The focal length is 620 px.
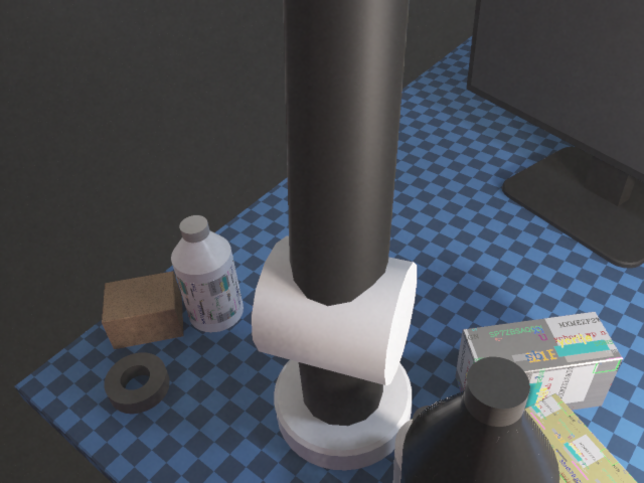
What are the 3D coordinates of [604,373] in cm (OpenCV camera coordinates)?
(27.1, 12.7, 59.4)

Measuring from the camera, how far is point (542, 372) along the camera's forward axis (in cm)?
57.9

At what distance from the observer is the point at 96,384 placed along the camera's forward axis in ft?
2.261

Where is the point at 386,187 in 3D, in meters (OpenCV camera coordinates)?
(0.047, -0.039, 0.450)

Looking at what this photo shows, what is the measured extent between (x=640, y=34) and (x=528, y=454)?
1.891 feet

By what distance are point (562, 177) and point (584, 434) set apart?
459 mm

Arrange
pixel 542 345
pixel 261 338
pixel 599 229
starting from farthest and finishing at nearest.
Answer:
pixel 599 229, pixel 542 345, pixel 261 338

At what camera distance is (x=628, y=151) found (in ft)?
2.564

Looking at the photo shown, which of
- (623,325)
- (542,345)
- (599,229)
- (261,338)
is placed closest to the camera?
(261,338)

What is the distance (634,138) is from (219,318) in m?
0.552

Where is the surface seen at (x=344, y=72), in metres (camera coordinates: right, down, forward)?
(0.014, -0.105, 0.387)

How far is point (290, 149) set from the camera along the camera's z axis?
1.450 feet

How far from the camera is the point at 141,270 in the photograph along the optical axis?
2058mm

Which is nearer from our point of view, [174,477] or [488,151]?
[174,477]

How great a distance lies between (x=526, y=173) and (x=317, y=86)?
0.596 m

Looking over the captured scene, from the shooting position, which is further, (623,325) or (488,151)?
(488,151)

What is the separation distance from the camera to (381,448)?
587 mm

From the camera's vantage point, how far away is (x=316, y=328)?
0.493m

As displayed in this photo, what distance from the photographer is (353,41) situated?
1.236ft

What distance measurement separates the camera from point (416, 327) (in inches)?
28.48

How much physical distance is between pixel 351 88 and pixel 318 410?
0.327m

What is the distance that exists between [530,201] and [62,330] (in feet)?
4.995
